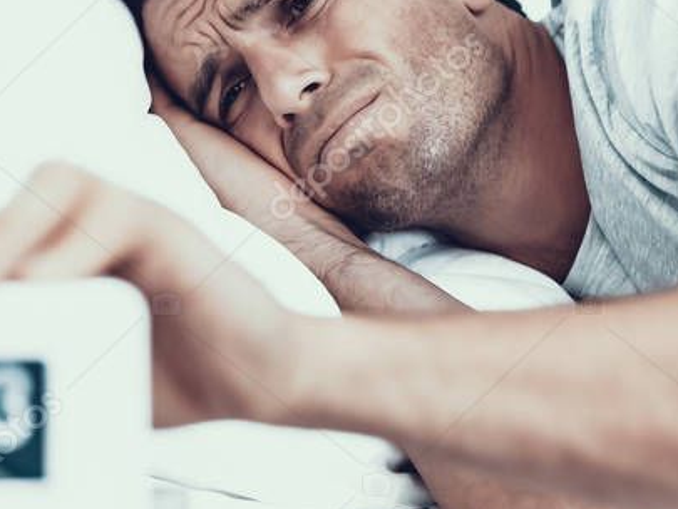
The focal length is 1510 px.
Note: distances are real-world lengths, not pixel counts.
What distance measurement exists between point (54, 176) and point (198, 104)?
2.14 feet

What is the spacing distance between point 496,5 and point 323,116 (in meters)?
0.24

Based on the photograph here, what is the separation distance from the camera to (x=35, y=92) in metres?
0.97

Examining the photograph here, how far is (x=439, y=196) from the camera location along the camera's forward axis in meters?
1.18

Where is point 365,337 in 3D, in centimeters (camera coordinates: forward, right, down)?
(59, 1, 3)

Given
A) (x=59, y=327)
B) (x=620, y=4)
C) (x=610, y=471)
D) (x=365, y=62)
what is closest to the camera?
(x=59, y=327)

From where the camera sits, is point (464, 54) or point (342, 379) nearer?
point (342, 379)

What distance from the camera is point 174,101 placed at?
123 cm

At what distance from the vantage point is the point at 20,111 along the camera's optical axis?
949 mm

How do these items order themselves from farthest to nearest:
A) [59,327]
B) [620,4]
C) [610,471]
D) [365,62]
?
[365,62]
[620,4]
[610,471]
[59,327]

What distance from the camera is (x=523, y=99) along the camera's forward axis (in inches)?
49.1

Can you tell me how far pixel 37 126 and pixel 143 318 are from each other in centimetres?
44

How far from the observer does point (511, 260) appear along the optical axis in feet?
4.03

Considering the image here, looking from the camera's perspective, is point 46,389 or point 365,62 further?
point 365,62

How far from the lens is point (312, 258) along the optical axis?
113cm

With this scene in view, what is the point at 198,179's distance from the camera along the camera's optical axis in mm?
1036

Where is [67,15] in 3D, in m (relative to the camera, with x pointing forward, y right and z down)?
(1.08, -0.20, -0.17)

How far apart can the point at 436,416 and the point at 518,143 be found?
25.8 inches

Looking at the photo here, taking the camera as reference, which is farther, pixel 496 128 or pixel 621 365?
pixel 496 128

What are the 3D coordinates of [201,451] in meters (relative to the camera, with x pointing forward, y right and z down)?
(0.93, -0.08, 0.12)

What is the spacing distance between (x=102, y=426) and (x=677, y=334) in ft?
0.78

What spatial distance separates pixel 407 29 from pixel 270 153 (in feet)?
0.48

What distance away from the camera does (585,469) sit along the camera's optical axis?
2.03ft
